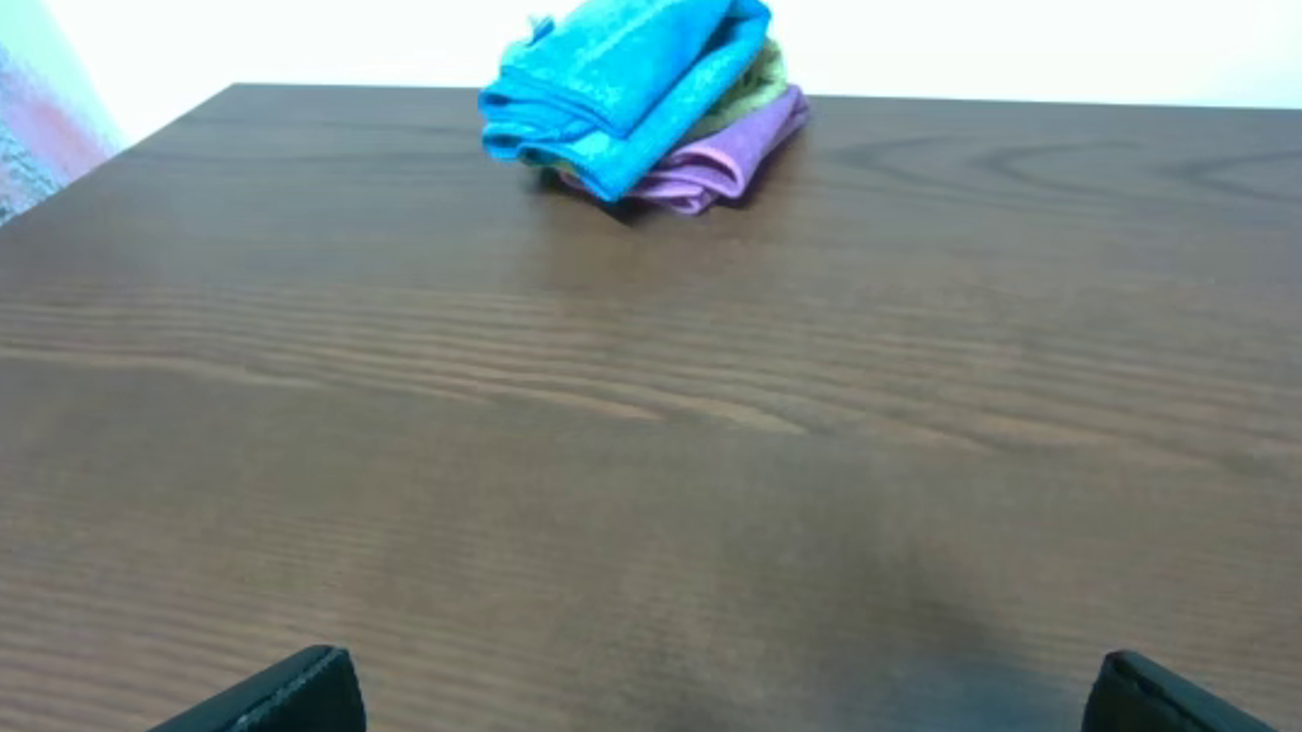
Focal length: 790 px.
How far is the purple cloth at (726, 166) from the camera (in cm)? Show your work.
Physical size ≈ 3.6 cm
Opposite edges: (710, 136), (741, 193)
Size in pixels = √((741 - 710)² + (193 - 136)²) = 65 px
Distance = focal length · physical size / size in pixels = 790 · 3.6 / 65 = 43.8 cm
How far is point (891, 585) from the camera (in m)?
0.27
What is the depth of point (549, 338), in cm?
38.2
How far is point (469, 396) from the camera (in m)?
0.35
